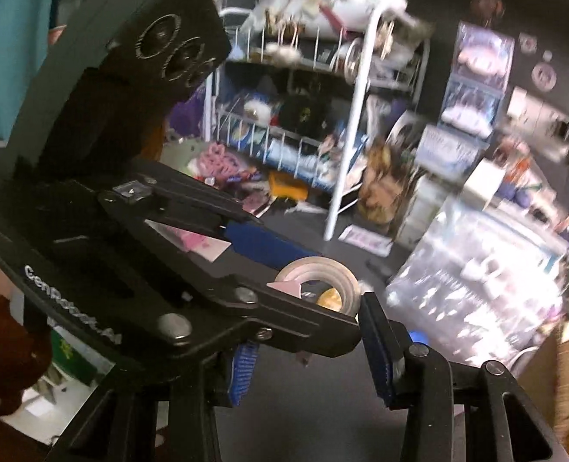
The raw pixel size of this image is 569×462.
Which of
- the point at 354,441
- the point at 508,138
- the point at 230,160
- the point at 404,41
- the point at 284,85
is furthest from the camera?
the point at 284,85

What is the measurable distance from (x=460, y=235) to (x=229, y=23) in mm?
577

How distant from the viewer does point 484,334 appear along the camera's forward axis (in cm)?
25.5

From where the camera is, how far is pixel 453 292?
29.0 centimetres

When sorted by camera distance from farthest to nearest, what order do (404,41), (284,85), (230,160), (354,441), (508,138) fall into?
1. (284,85)
2. (230,160)
3. (404,41)
4. (508,138)
5. (354,441)

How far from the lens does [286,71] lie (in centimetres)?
58.3

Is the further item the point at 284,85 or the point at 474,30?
the point at 284,85

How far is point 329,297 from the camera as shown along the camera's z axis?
12.16 inches

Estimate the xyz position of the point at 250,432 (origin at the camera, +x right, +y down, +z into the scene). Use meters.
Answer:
(-0.035, 0.183, 0.192)

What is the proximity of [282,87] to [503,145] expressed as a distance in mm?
521

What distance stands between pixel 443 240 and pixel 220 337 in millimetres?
336

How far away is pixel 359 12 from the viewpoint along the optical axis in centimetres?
24.5

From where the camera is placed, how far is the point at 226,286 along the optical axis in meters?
0.072

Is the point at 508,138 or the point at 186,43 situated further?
the point at 508,138

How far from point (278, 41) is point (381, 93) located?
20.9 cm

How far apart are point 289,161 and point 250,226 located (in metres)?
0.315

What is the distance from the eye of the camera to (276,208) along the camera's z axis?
1.565 ft

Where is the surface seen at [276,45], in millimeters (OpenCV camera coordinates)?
(-16, -257, 307)

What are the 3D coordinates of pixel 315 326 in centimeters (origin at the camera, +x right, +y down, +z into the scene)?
(0.9, 3.0, 7.9)

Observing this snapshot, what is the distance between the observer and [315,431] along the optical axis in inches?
7.74

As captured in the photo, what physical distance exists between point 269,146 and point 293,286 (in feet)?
1.255

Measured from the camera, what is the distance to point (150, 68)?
71 millimetres

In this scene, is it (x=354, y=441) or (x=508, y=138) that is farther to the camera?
(x=508, y=138)
